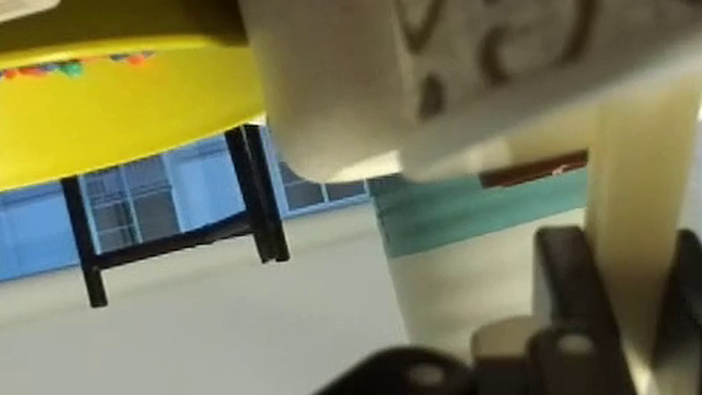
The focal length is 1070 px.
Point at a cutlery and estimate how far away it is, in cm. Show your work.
Pixel: (645, 163)
Edge pixels: (586, 223), (676, 236)
Size in the image = √((676 − 586)² + (236 − 223)²) = 91 px
Actual size ≈ 1.2 cm
Depth = focal length × actual size / size in the image = 1070 × 1.2 / 91 = 14.1 cm
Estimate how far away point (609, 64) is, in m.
0.090
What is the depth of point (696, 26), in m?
0.086
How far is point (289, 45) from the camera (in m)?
0.215
